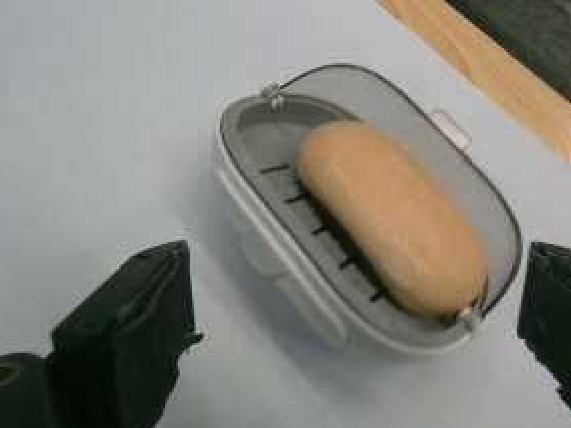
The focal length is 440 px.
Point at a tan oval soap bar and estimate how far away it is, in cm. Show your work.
Position in the image: (406, 223)
Edge pixels: (325, 124), (468, 304)
Apparent span = √((468 - 325)² + (304 - 124)²) = 230 px
Physical span ≈ 8.6 cm
Distance = focal length × physical span / apparent span = 440 × 8.6 / 230 = 16.5 cm
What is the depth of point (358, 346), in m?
0.156
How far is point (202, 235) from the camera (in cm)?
20.7
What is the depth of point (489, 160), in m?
0.237
